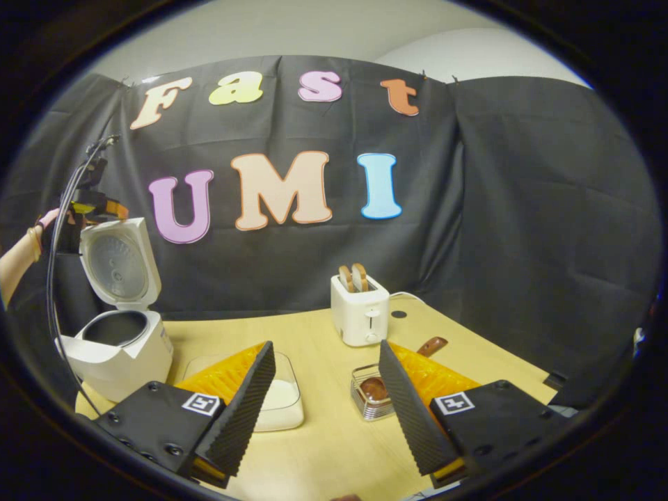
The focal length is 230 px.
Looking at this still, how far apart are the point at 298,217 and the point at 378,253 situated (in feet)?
1.114

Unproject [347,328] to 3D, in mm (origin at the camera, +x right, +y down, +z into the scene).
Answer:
(35, 222, 527)

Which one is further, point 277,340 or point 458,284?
point 458,284

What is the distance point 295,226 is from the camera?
78.0 centimetres

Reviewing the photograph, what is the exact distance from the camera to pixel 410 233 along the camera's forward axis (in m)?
0.857

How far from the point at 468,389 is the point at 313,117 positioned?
94.6 centimetres

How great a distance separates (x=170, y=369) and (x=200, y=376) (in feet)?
1.658

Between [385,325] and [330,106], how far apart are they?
930 millimetres

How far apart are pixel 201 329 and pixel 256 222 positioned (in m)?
0.458

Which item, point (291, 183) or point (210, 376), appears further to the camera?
point (291, 183)

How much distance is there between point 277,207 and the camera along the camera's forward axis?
2.463 feet

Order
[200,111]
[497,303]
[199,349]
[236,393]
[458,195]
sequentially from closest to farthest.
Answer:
[236,393] < [199,349] < [200,111] < [497,303] < [458,195]

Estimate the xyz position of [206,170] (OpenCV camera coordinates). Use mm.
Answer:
(-462, -334, 660)

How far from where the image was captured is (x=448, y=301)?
3.155 ft

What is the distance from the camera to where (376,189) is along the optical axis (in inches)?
32.46

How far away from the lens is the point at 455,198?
89.8cm

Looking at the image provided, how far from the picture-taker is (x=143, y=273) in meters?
0.358

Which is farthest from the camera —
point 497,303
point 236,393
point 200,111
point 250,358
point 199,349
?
point 497,303

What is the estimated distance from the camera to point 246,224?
0.734m

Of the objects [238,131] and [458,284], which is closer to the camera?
[238,131]

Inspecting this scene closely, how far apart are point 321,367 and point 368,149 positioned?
863 mm

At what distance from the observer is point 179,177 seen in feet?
2.086

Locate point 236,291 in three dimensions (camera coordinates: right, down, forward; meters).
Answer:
(-0.370, 0.176, 0.767)
